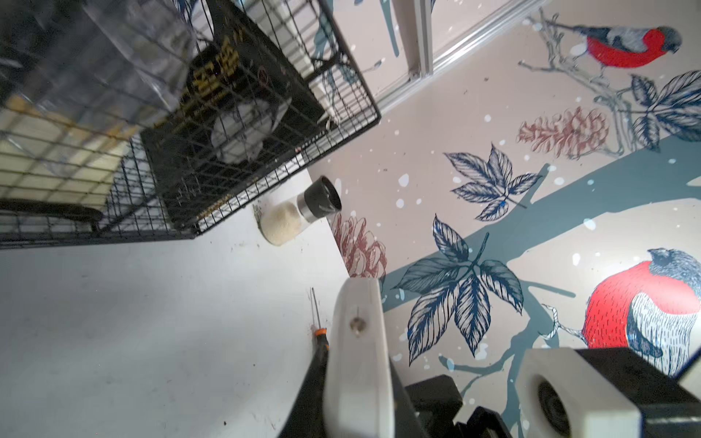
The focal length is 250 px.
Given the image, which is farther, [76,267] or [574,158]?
[574,158]

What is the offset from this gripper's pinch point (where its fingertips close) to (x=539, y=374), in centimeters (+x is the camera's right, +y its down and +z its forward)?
(8.4, 1.4, 1.3)

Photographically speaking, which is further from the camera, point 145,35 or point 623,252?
point 623,252

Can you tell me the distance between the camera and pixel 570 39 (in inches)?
22.77

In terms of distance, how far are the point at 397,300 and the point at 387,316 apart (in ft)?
0.170

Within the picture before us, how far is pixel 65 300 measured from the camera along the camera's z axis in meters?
0.178

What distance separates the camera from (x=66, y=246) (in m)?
0.191

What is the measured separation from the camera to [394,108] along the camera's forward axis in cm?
71.9

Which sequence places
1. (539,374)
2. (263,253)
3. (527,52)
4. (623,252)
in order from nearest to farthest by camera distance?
(539,374) < (263,253) < (623,252) < (527,52)

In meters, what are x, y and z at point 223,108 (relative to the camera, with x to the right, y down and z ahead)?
(-0.129, -0.101, 0.253)

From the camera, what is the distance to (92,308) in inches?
7.42

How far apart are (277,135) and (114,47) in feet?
0.455

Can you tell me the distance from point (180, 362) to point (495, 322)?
2.096 ft

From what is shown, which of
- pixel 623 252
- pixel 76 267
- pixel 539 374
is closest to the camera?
pixel 539 374

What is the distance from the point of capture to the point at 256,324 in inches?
12.54

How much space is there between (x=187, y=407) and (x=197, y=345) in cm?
4.7

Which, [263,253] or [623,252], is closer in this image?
[263,253]

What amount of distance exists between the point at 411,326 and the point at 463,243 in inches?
9.80

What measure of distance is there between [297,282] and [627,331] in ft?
2.232

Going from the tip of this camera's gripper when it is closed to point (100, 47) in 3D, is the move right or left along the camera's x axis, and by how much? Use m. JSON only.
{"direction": "left", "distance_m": 0.097}

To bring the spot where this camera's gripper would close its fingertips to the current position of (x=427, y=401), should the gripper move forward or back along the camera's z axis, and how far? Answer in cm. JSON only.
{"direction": "forward", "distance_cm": 6.5}

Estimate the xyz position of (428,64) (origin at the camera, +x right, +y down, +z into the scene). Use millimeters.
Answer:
(201, -352, 624)

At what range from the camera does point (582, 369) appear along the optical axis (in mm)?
97

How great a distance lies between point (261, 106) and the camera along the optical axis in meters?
0.241

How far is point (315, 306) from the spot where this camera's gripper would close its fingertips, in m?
0.374

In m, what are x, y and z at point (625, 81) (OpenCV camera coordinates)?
(0.599, -0.266, 0.533)

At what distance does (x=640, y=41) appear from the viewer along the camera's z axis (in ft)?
1.740
